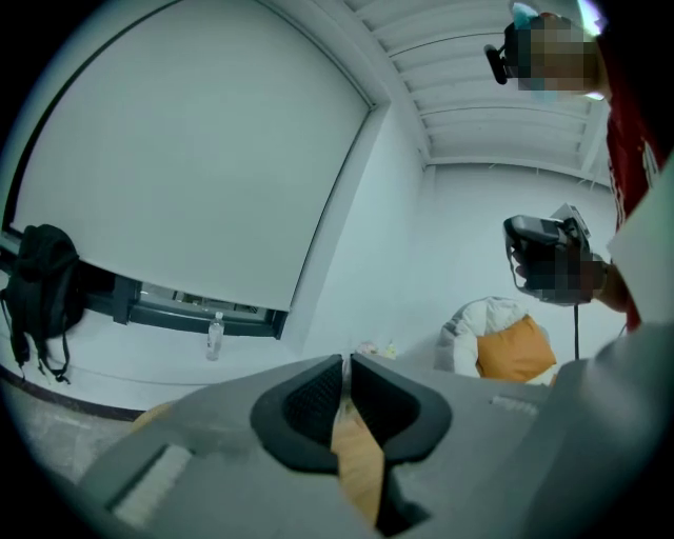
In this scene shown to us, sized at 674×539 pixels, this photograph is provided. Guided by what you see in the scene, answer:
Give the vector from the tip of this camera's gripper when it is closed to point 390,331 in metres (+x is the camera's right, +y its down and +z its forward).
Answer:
(0.516, 0.586, 1.459)

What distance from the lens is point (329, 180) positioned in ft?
3.226

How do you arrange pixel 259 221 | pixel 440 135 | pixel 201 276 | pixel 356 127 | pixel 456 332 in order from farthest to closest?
1. pixel 440 135
2. pixel 356 127
3. pixel 456 332
4. pixel 259 221
5. pixel 201 276

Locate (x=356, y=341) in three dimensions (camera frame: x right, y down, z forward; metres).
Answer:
(0.132, 0.584, 1.231)

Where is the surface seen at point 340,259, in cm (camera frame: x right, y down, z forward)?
(0.2, -6.4, 92.5)

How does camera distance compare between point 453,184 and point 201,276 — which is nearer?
point 201,276

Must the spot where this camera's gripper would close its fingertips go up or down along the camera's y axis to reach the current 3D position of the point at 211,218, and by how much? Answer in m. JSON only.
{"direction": "up", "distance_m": 0.283}

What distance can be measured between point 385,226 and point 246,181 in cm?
100.1

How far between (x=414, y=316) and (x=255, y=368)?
4.588ft

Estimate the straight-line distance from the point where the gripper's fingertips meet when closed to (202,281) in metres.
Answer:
0.796

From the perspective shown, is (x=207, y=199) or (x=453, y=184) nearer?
(x=207, y=199)

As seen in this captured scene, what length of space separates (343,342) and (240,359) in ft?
2.306

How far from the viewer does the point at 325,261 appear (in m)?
0.905

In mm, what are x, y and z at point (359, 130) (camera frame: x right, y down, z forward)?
(161, -1174, 1064)

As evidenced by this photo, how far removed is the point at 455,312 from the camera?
1236mm

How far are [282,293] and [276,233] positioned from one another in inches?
13.97

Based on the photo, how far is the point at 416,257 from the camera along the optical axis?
5.189 ft

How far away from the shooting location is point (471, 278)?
1.216 m

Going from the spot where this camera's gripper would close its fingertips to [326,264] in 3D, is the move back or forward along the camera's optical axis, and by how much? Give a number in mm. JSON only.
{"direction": "forward", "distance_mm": 782}

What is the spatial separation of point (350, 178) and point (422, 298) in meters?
1.257

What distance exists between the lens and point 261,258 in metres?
0.787

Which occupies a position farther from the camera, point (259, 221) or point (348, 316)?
point (348, 316)

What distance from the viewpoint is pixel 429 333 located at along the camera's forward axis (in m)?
1.324

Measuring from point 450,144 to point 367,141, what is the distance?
1.285 metres

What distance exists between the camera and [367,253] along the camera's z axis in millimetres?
1100

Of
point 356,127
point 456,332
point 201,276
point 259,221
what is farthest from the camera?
point 356,127

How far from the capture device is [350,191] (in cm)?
94.0
